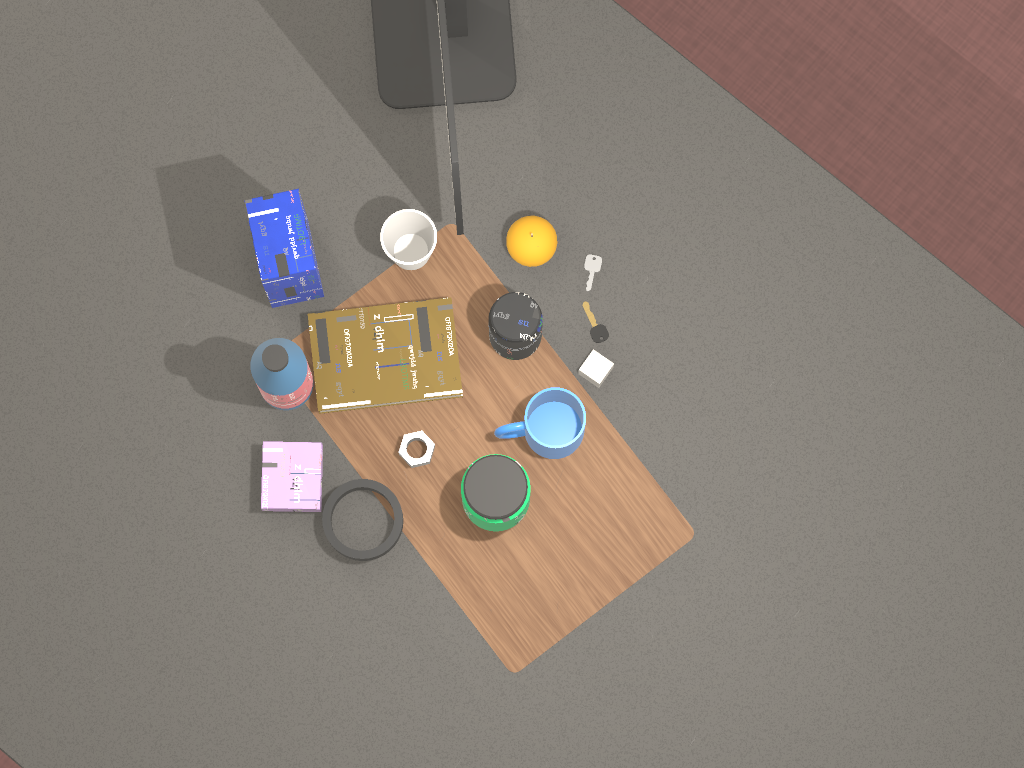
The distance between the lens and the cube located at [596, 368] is 12.0 feet.
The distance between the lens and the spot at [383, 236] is 12.0 feet.
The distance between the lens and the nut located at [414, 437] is 12.0 feet.
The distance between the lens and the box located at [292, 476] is 12.0 feet.
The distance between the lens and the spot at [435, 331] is 12.1 feet.
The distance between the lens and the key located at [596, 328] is 12.1 feet.
